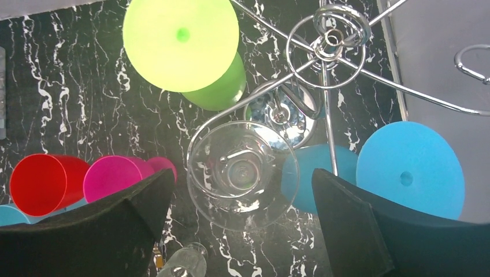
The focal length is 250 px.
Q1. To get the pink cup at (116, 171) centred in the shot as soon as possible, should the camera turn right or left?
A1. Left.

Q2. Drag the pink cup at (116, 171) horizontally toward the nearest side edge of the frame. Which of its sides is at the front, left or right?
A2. Left.

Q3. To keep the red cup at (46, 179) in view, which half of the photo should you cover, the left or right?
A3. Right.

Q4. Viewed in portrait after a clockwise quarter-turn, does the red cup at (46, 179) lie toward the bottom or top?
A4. Top.

